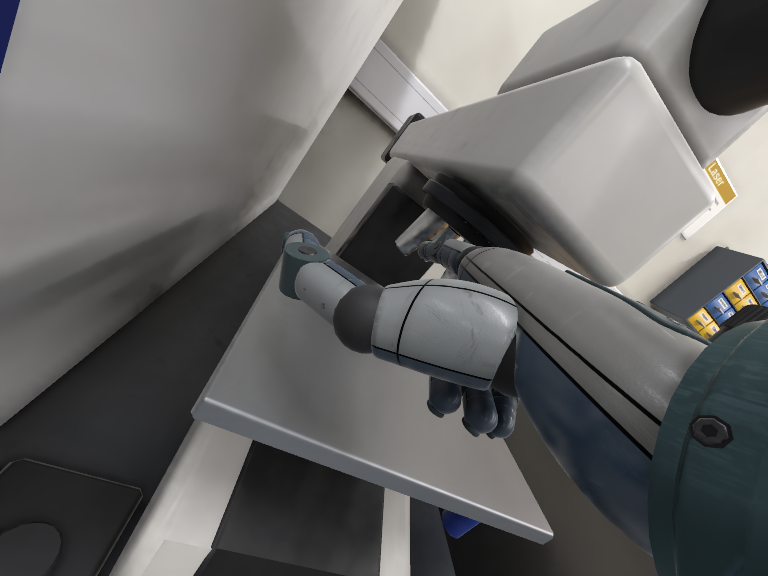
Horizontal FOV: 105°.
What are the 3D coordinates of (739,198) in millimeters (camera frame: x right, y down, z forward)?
(1408, -354, 1163)

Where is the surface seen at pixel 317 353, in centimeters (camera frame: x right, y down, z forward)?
(-3.8, 3.7, 16.6)

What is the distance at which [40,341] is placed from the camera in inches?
6.31

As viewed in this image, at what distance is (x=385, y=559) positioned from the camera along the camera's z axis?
0.21 metres

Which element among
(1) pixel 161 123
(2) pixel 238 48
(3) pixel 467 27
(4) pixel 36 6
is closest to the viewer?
(4) pixel 36 6

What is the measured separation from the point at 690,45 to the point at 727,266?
64.25 inches

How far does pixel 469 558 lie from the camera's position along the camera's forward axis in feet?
1.23

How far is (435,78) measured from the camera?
2.860ft

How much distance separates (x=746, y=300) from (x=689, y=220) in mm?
1678

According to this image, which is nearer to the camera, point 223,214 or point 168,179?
point 168,179

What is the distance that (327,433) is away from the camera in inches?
5.00

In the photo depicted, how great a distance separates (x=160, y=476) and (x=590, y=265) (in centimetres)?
31.5

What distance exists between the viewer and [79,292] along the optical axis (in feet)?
0.55

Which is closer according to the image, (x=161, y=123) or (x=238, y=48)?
(x=161, y=123)

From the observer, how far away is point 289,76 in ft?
0.89

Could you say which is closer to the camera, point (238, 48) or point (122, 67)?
point (122, 67)

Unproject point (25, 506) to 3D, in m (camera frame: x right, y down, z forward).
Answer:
(-0.188, 0.115, 0.154)

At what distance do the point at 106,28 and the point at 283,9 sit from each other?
134 mm

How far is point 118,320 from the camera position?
0.25 meters

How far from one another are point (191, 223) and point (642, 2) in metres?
0.34

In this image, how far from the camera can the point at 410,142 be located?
401mm

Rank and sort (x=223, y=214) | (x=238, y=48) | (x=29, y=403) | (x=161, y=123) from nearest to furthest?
(x=161, y=123)
(x=238, y=48)
(x=29, y=403)
(x=223, y=214)

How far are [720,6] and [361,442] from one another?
23.9 cm
